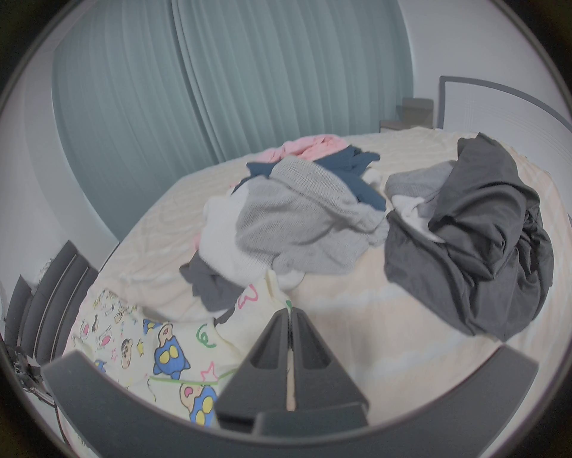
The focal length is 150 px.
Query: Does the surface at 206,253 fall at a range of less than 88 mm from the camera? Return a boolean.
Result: False
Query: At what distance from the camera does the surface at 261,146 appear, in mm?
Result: 1053 mm
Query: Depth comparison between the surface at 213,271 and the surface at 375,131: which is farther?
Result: The surface at 375,131
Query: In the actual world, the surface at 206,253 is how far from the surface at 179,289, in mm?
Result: 103 mm
